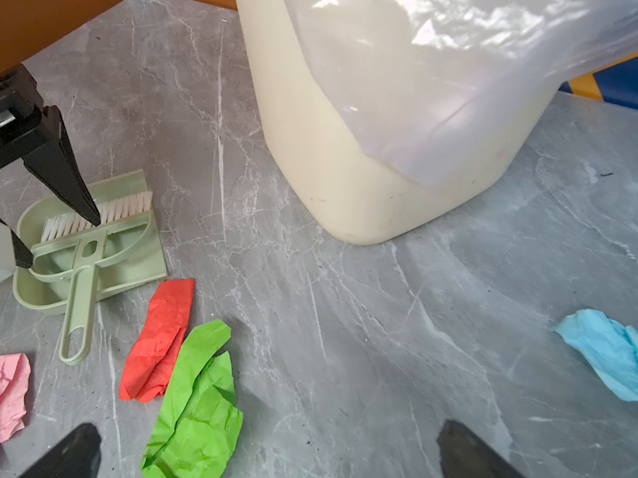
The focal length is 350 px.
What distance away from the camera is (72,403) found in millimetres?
221

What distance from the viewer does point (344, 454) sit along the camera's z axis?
211 millimetres

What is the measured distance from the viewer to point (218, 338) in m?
0.227

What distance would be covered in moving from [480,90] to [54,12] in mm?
726

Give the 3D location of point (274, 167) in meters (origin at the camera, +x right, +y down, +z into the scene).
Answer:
(-0.048, -0.067, 0.345)

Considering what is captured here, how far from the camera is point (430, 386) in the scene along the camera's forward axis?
0.767ft

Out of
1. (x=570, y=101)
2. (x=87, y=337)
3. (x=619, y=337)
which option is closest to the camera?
(x=87, y=337)

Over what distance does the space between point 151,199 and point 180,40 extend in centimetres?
30.6

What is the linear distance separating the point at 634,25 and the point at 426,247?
16.0 cm

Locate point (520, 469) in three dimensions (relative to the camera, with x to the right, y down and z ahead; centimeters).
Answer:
(11.0, 12.1, 21.1)

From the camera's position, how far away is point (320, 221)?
0.935 feet

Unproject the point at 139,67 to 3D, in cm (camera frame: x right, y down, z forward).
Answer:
(-25.5, -22.6, 45.6)

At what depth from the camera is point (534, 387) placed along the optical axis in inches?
9.28

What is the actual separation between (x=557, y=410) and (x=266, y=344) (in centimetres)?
18.1

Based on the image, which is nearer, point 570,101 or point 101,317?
point 101,317

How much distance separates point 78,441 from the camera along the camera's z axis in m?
0.077

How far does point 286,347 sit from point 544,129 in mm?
314

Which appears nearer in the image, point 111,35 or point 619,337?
point 619,337

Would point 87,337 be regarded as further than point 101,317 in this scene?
No

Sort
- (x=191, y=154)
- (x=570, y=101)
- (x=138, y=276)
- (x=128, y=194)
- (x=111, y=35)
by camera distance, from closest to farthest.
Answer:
(x=138, y=276) < (x=128, y=194) < (x=191, y=154) < (x=570, y=101) < (x=111, y=35)

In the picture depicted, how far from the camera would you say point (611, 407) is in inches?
9.10

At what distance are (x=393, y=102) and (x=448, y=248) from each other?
0.179m

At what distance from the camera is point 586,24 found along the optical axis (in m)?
0.103
